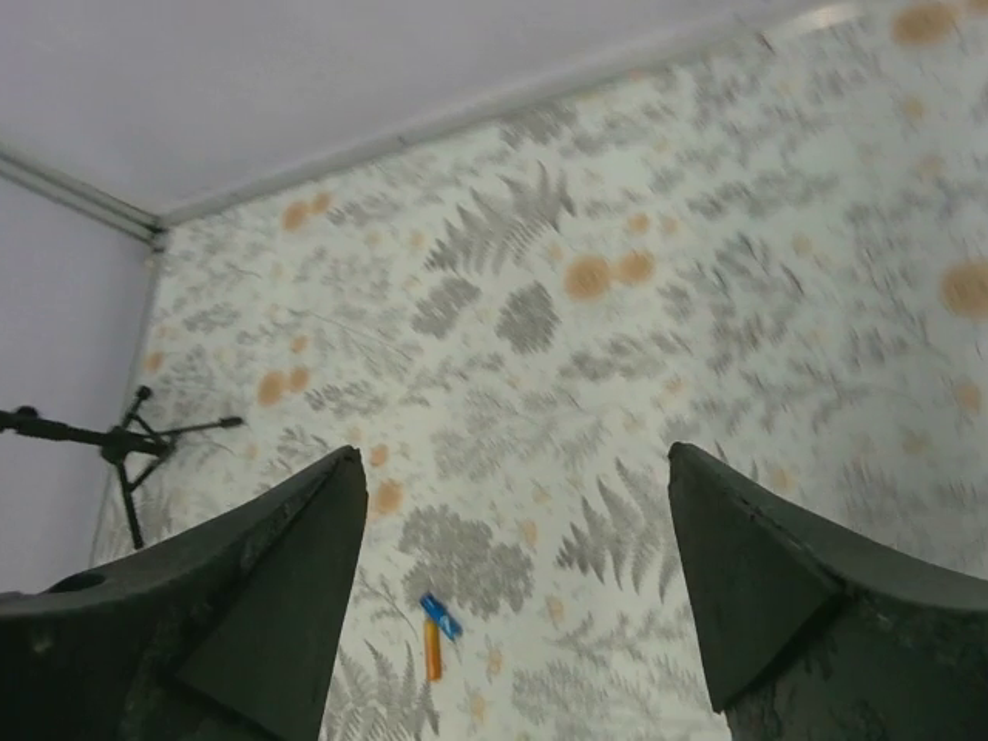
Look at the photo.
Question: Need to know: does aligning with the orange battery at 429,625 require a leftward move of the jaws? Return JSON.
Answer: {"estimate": true}

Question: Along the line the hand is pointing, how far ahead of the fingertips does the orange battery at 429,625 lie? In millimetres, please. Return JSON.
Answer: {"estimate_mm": 102}

